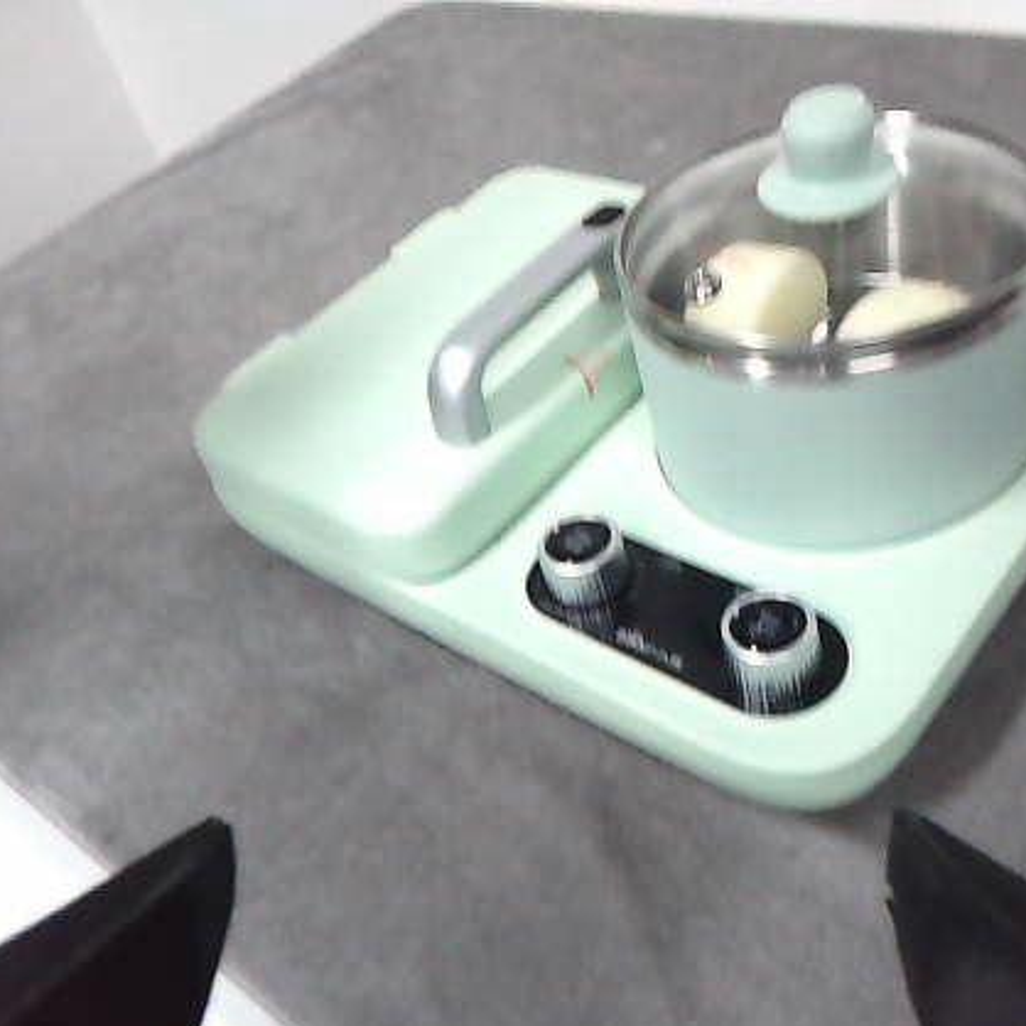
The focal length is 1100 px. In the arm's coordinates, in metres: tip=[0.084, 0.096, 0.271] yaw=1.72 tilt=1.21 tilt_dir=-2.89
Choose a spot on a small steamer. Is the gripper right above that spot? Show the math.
Small steamer: at (835, 408)
Spot straight below the gripper: below the picture
Gap right in the picture ≈ 0.062 m
Gap up in the picture ≈ 0.242 m
Picture right, in the arm's axes = (cos(yaw), sin(yaw)) = (cos(1.72), sin(1.72)) = (-0.149, 0.989)
Picture up, in the arm's axes = (-sin(yaw), cos(yaw)) = (-0.989, -0.149)
Move = gap right × picture right + gap up × picture up = 0.062 × (-0.149, 0.989) + 0.242 × (-0.989, -0.149) = (-0.249, 0.025) m
Goal = tip + move = (0.084, 0.096) + (-0.249, 0.025) = (-0.165, 0.121) m
Distance to move = √((-0.249)² + 0.025²) = 0.250 m
Lined up (within 0.02 m)? 0.250 ≥ 0.02, so no
